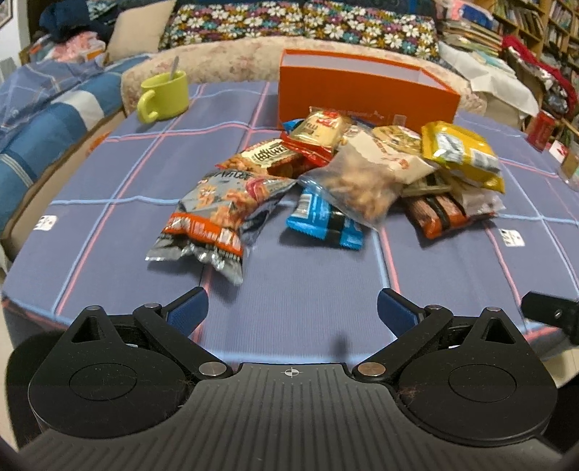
What's the depth of point (296, 358) in this frame? -> That's 0.177 m.
What's the depth of point (289, 444) in this frame? -> That's 0.038 m.
What's the depth of point (259, 211) in this frame? -> That's 0.234 m.
What's the depth of point (362, 156) in this frame? -> That's 0.242 m.
What's the depth of point (326, 334) in this frame? -> That's 0.190 m.
What's the depth of point (163, 245) in this frame? -> That's 0.210 m.
Check: point (195, 79) nearer than 2 m to camera? -> Yes
I need the actual distance from point (163, 245) to point (296, 358), not the on-screen one. -> It's about 0.141 m.
